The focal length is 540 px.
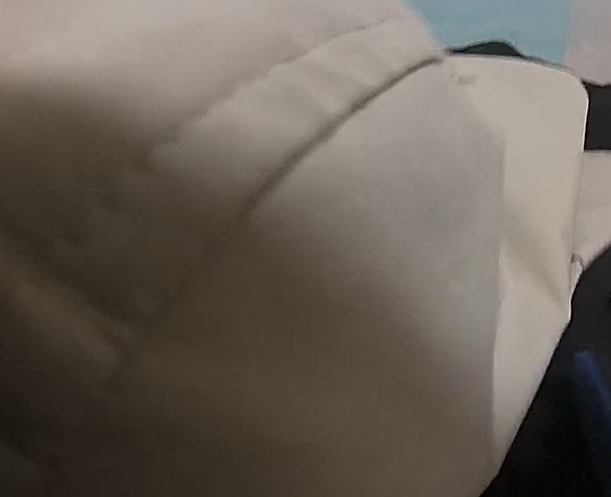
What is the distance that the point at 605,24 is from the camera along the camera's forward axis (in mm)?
346

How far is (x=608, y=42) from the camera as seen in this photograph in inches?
13.05

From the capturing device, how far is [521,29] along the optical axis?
335 millimetres

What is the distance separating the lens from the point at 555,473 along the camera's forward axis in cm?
7.9
